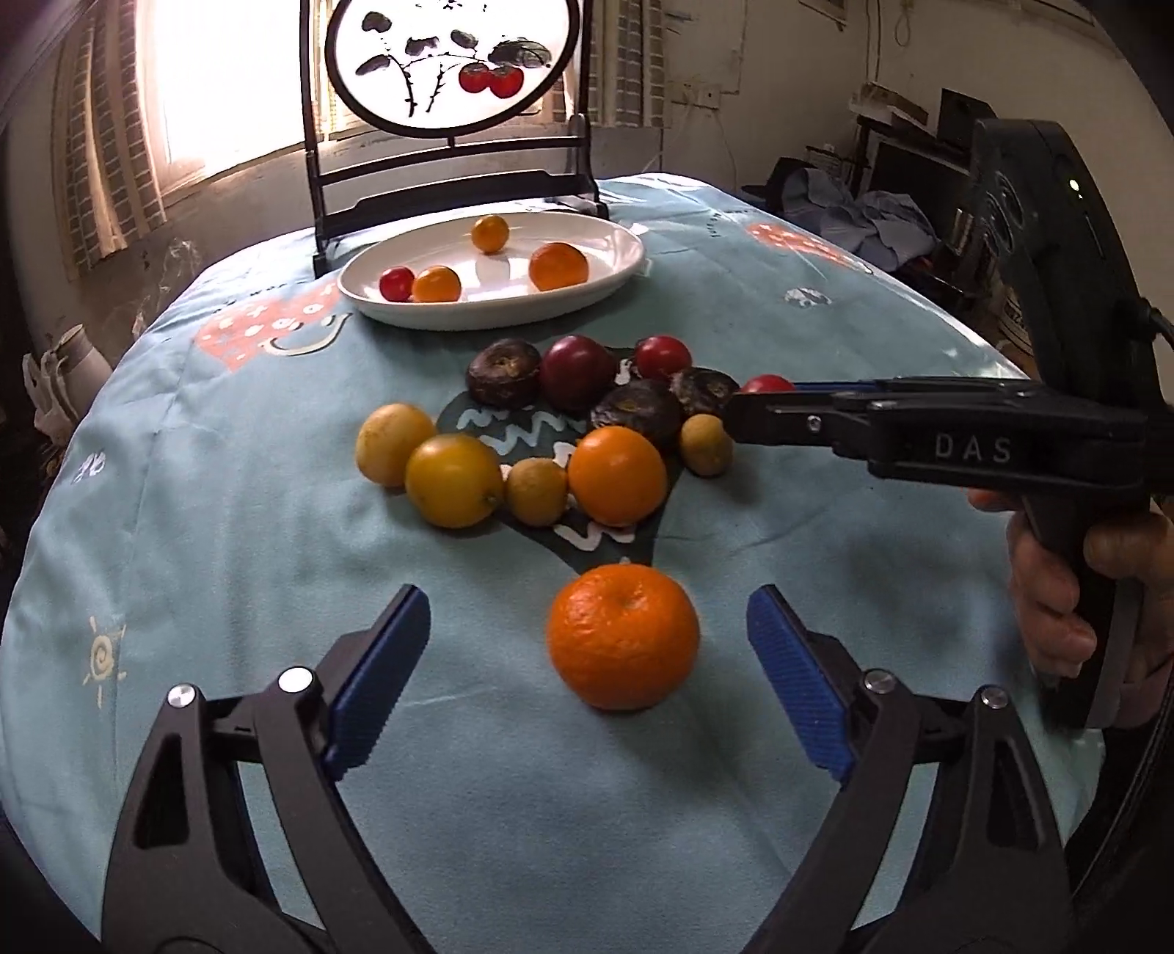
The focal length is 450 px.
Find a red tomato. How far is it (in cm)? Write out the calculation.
Position in the image: (662, 356)
Edges: (635, 358), (691, 358)
Size in pixels = 691 − 635 = 56 px
Real size ≈ 3.1 cm
Depth = focal length × real size / size in pixels = 450 × 3.1 / 56 = 24.9 cm
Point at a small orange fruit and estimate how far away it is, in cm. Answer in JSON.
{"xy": [621, 627], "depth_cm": 11.4}
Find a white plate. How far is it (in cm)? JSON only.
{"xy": [442, 246], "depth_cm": 40.6}
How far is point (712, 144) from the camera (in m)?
1.101
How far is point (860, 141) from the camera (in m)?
1.073
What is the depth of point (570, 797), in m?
0.108
